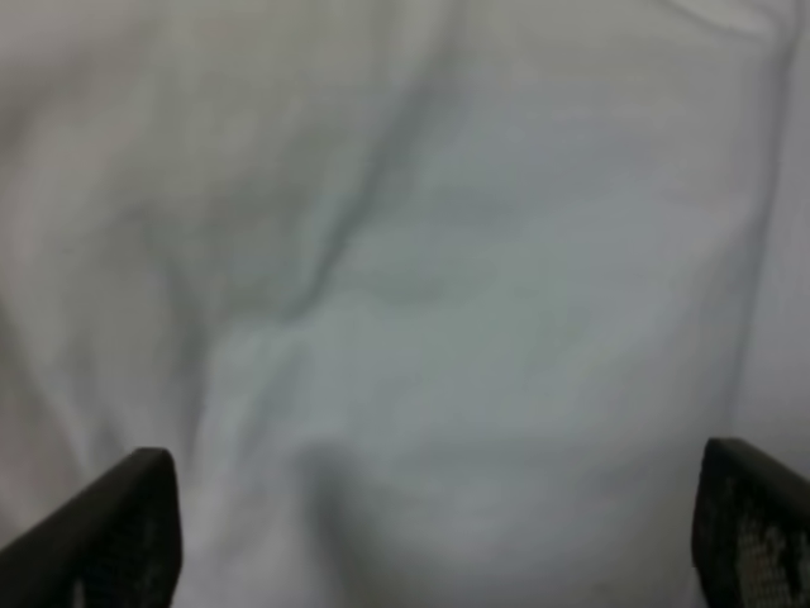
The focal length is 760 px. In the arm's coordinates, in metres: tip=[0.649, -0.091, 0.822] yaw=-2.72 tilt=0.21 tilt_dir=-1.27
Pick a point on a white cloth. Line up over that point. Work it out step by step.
White cloth: at (419, 278)
Spot straight below the gripper: (413, 384)
Offset right in the image: about 0.001 m
Offset up in the image: about 0.027 m
Image right, in the arm's axes = (cos(yaw), sin(yaw)) = (cos(-2.72), sin(-2.72)) = (-0.912, -0.409)
Image up, in the arm's axes = (-sin(yaw), cos(yaw)) = (0.409, -0.912)
Move = offset right * image right + offset up * image up = 0.001 * (-0.912, -0.409) + 0.027 * (0.409, -0.912) = (0.010, -0.025) m
Target = tip + move = (0.649, -0.091) + (0.010, -0.025) = (0.659, -0.116) m
Length of the move = sqrt(0.010^2 + (-0.025)^2) = 0.027 m
Lined up already (within 0.02 m)? 0.027 >= 0.02, so no
